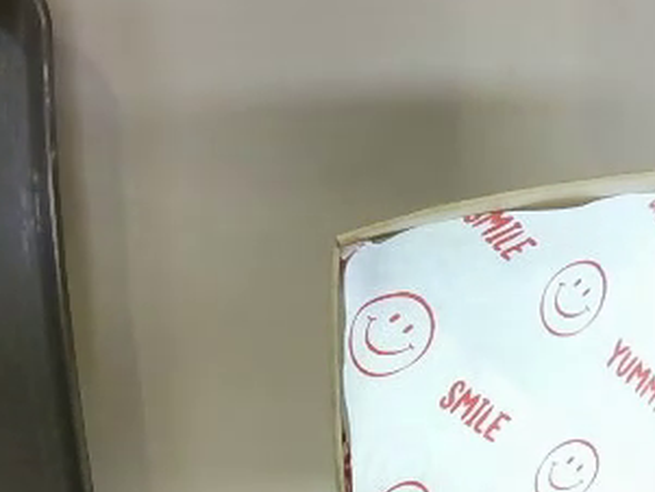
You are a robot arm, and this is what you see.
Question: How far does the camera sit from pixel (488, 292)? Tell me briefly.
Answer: Looking through the camera, pixel (488, 292) is about 5.6 in away.

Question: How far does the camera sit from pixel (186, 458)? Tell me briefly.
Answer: Looking through the camera, pixel (186, 458) is about 12.5 in away.

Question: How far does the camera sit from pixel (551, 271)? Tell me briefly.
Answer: Looking through the camera, pixel (551, 271) is about 5.7 in away.

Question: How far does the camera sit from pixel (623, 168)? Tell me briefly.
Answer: Looking through the camera, pixel (623, 168) is about 12.1 in away.

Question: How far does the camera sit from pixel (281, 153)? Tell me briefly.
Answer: Looking through the camera, pixel (281, 153) is about 11.8 in away.

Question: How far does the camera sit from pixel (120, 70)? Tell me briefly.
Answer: Looking through the camera, pixel (120, 70) is about 11.5 in away.

